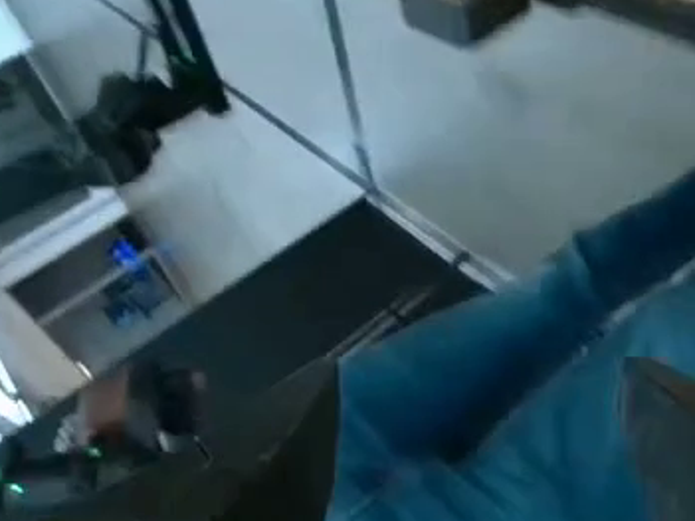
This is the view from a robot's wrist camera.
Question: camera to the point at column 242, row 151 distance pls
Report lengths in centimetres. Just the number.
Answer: 357

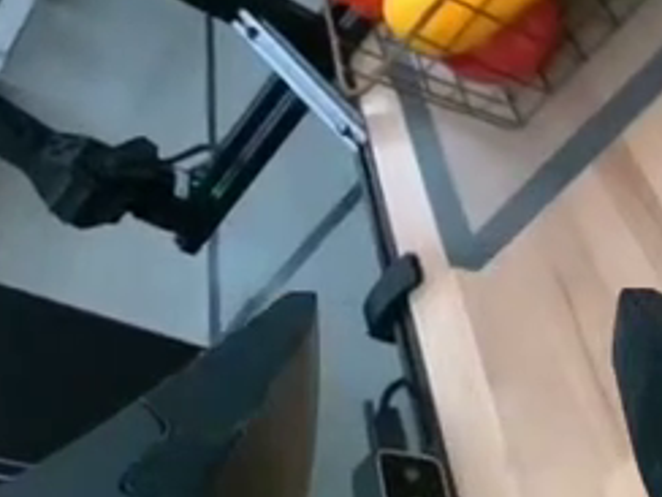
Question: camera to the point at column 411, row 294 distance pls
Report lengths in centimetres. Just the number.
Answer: 59

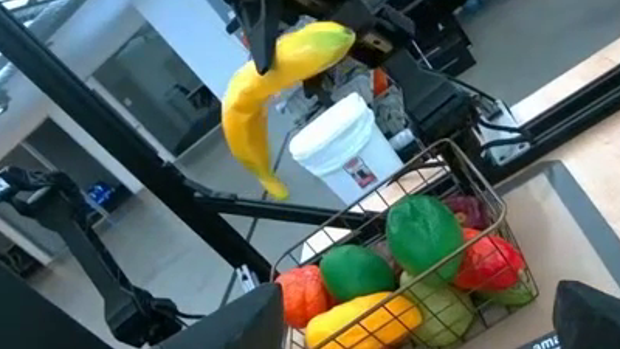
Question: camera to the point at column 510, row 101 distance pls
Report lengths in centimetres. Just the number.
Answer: 265

